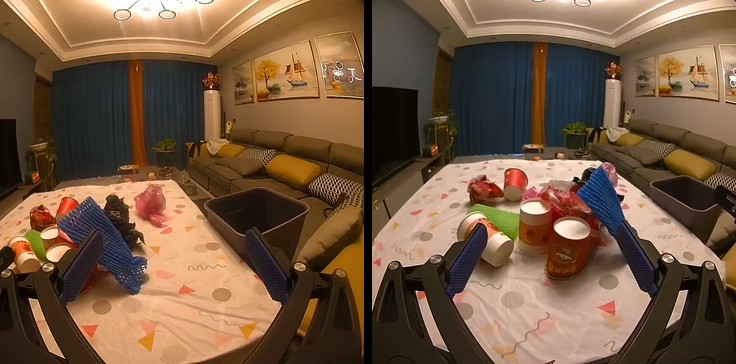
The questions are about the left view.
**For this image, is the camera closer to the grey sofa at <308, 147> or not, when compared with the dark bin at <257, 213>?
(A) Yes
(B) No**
(B) No

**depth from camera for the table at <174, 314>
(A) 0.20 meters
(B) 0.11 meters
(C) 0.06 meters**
(A) 0.20 meters

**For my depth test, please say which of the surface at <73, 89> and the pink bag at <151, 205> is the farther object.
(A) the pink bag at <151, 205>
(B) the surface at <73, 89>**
(B) the surface at <73, 89>

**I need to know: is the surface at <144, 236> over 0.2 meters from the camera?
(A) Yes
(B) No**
(A) Yes

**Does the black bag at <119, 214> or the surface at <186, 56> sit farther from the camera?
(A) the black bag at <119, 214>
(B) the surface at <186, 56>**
(B) the surface at <186, 56>

